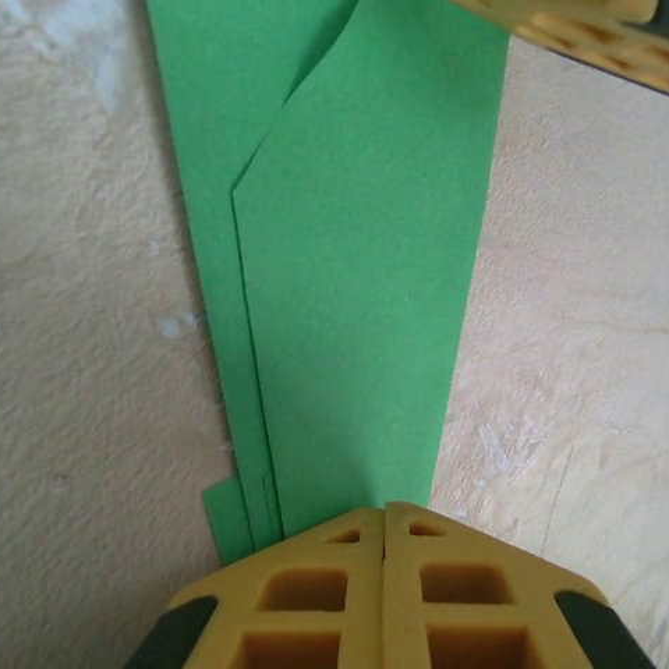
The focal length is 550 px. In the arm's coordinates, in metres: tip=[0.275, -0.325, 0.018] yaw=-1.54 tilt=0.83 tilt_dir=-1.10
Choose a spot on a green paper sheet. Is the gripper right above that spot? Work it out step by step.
Green paper sheet: at (349, 142)
Spot straight below the gripper: (370, 524)
Error right in the picture ≈ -0.008 m
Error up in the picture ≈ 0.062 m
Picture right, in the arm's axes = (cos(yaw), sin(yaw)) = (cos(-1.54), sin(-1.54)) = (0.031, -1.000)
Picture up, in the arm's axes = (-sin(yaw), cos(yaw)) = (1.000, 0.031)
Move = error right * picture right + error up * picture up = -0.008 * (0.031, -1.000) + 0.062 * (1.000, 0.031) = (0.062, 0.010) m
Goal = tip + move = (0.275, -0.325) + (0.062, 0.010) = (0.337, -0.315) m
Distance to move = sqrt(0.062^2 + 0.010^2) = 0.063 m
Lined up (within 0.02 m)? 0.063 >= 0.02, so no
